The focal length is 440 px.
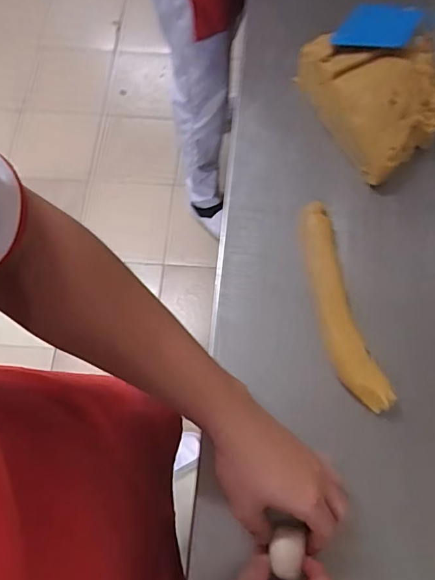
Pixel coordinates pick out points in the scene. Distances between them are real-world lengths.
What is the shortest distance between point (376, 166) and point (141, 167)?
49.22 inches

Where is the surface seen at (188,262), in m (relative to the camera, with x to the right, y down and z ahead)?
(-0.093, -0.091, 1.473)

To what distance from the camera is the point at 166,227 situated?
1585 mm

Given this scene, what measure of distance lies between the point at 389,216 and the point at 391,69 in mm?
174

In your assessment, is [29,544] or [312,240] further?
[312,240]

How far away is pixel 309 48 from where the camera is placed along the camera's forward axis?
0.601m

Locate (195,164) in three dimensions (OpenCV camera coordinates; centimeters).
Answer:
(-6.1, -35.4, 127.8)

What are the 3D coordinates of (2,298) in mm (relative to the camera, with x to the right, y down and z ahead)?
(-160, 7, 339)

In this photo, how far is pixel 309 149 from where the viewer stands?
22.30 inches

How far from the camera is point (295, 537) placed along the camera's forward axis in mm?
388

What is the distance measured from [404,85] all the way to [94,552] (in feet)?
1.907

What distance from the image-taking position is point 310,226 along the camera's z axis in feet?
1.714

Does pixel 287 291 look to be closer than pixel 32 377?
No

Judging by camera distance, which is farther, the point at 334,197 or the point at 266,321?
the point at 334,197

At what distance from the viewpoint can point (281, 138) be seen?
23.17 inches

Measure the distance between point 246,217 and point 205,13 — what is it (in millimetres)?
665

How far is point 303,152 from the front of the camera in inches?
22.41

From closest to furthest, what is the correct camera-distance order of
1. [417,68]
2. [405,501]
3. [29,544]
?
1. [29,544]
2. [405,501]
3. [417,68]

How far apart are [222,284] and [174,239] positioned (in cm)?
103.1

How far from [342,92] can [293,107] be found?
0.072 m

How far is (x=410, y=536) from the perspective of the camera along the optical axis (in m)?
0.465

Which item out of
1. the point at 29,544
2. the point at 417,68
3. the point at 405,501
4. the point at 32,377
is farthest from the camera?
the point at 417,68

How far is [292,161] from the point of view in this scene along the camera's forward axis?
0.570 metres
